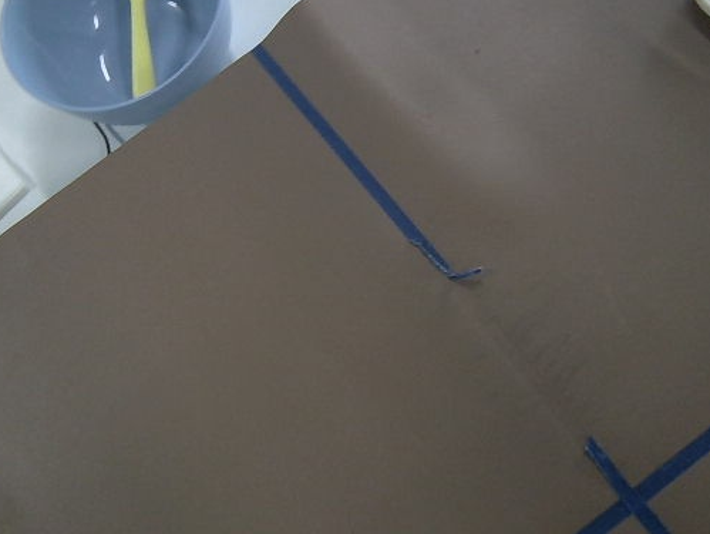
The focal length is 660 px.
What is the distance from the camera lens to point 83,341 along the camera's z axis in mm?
467

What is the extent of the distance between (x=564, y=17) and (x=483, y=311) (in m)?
0.22

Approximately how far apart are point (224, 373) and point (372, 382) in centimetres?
9.9

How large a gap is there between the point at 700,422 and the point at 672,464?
30 mm

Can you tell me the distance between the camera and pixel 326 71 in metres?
0.48

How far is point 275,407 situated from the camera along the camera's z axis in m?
0.43

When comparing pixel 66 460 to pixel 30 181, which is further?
pixel 30 181

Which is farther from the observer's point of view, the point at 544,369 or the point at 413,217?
the point at 413,217

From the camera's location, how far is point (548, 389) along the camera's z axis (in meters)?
0.40

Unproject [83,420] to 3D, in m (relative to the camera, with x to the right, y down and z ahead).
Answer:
(-0.183, 0.103, 0.453)

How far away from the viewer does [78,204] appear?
1.619 ft

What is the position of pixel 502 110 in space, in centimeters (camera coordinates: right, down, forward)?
(10.2, -10.8, 45.2)

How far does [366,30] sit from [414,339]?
23.2 cm

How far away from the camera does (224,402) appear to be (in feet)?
1.44

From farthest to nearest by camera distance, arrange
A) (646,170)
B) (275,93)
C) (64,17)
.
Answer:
(64,17), (275,93), (646,170)

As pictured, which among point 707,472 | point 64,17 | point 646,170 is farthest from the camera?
point 64,17

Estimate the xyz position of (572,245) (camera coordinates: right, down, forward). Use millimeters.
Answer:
(139, -14, 421)

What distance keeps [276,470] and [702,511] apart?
0.25 metres

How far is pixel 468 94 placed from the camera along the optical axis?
0.46m

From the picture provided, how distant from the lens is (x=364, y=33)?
0.48 metres

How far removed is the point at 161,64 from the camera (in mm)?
594

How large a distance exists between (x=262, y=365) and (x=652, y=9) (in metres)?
0.36
